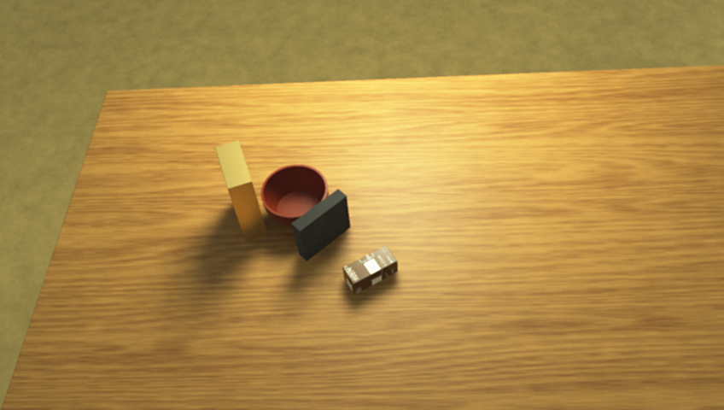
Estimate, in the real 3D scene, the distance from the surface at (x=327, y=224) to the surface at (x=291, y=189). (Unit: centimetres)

14.4

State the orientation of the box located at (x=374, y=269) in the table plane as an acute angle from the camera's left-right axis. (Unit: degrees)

30

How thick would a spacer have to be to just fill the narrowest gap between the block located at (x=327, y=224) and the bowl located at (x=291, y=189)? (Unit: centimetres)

1.3

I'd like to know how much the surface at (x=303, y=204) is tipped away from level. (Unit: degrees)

0

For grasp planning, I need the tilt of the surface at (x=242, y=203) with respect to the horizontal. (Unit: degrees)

90

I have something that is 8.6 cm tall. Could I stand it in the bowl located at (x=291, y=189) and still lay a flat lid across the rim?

No.

